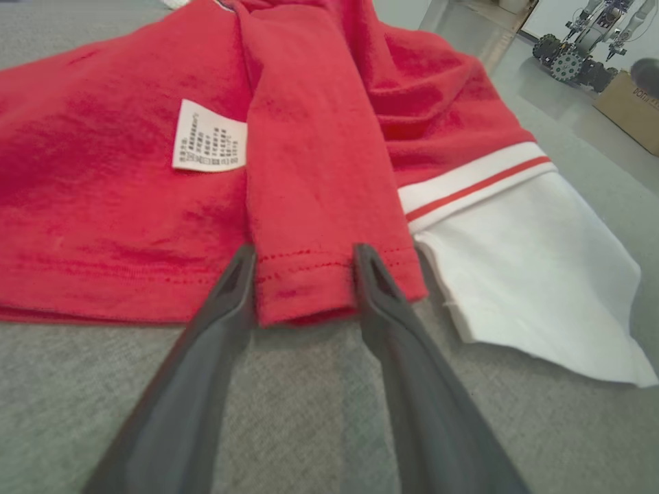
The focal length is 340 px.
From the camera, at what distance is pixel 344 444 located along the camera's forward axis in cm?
9.1

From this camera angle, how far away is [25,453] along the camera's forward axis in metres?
0.060

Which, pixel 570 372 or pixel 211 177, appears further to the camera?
pixel 570 372

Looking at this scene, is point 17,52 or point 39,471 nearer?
point 39,471

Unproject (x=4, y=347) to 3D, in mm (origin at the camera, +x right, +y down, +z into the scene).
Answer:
(-72, 23, 67)

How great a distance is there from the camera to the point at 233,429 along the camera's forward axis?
8.1 cm

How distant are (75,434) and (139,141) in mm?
81

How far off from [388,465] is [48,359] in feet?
0.287

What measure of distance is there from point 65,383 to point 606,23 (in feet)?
10.878

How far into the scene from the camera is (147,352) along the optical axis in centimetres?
8.0

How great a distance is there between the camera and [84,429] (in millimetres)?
66

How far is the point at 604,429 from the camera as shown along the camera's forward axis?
13.8 cm

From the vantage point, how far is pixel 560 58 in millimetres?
2408

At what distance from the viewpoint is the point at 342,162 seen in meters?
0.122

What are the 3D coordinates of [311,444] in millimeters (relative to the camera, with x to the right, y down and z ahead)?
(-5, 51, 88)

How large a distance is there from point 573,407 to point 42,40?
0.266 m

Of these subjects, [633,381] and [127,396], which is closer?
[127,396]
